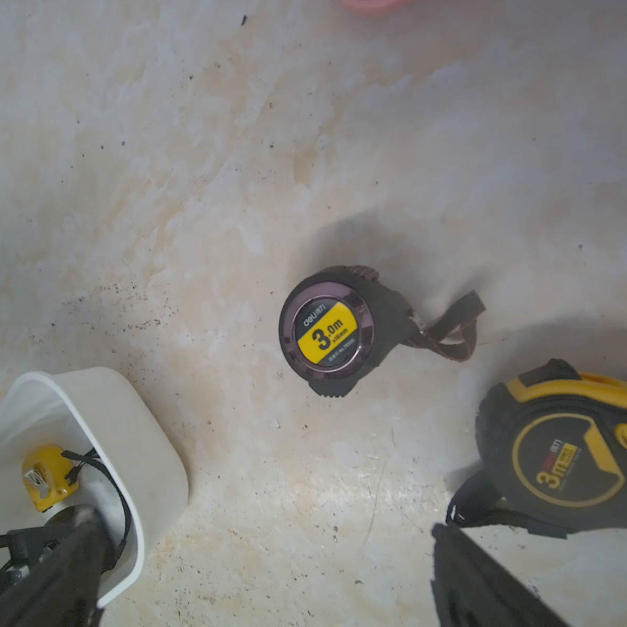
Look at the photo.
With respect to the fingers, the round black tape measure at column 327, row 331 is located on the right.
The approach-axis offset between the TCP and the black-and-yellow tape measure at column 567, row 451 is 4.7 cm.
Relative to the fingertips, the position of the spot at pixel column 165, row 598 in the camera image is lower.
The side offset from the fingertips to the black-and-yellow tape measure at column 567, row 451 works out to 12.1 cm to the right.
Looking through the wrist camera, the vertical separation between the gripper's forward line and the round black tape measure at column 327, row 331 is 1.0 cm up.
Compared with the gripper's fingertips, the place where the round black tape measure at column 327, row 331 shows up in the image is higher.
